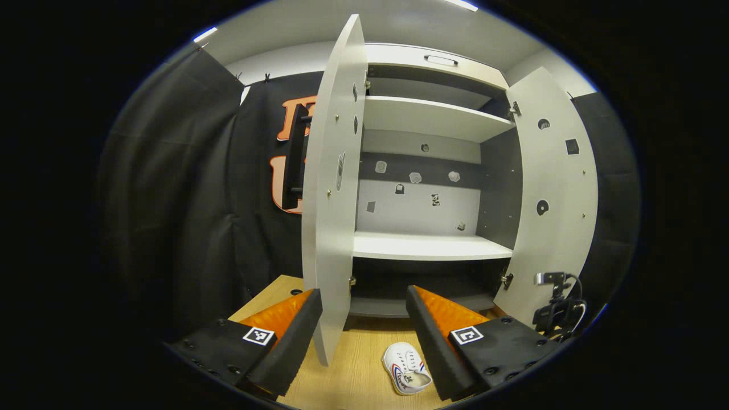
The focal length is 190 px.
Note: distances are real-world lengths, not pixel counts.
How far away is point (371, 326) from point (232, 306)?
0.85m

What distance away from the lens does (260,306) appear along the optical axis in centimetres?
47.6

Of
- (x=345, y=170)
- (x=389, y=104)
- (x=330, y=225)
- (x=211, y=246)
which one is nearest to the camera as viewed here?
(x=330, y=225)

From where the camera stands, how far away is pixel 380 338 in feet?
1.38

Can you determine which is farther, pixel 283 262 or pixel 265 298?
pixel 283 262

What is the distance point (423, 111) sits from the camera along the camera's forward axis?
0.47 metres

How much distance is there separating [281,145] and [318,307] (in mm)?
945

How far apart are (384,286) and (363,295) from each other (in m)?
0.09

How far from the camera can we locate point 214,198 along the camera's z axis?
0.72 meters

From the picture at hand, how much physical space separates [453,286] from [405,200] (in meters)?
0.42

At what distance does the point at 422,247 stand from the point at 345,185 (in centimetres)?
31.8

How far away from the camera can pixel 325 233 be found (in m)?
0.19

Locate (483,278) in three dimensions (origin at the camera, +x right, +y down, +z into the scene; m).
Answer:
(0.447, 0.299, 0.525)

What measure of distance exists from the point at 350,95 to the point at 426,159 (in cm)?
52.2

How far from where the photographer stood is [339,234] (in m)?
0.26

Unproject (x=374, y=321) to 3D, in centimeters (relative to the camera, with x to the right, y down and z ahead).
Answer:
(3.7, 44.3, 51.1)

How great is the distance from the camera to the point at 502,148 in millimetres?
481

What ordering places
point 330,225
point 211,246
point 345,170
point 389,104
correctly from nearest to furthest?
point 330,225 < point 345,170 < point 389,104 < point 211,246

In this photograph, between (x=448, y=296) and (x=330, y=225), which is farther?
(x=448, y=296)

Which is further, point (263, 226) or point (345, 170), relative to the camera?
point (263, 226)

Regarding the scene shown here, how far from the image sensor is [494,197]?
54.9 centimetres

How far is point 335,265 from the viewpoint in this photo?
241 mm

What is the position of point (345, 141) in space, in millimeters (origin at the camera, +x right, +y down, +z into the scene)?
(-26, -110, 248)
